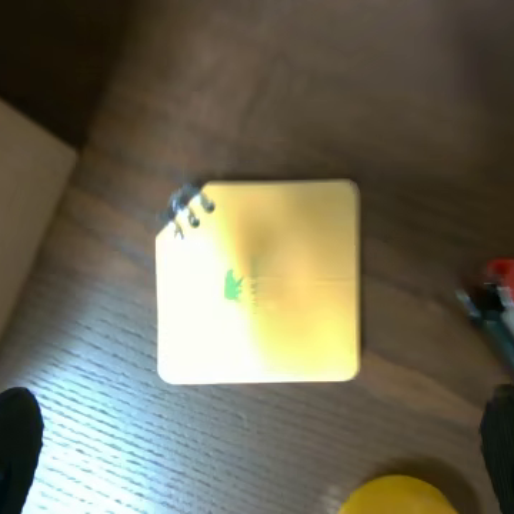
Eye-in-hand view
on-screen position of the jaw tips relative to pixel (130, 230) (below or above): Below.
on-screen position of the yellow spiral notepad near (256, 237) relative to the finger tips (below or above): Above.
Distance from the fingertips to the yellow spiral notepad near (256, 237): 10.5 centimetres.
